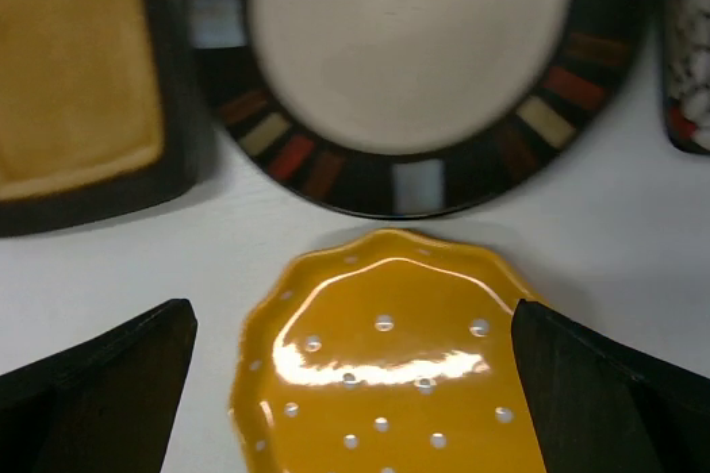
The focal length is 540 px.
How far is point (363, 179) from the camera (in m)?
0.267
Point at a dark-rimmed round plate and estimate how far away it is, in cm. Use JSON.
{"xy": [271, 2], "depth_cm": 28.2}
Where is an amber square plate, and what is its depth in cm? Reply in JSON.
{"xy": [54, 50], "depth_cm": 33.0}
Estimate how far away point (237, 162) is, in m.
0.308
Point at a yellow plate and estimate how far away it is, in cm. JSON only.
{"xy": [379, 408], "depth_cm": 29.1}
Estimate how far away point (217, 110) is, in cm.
27.9
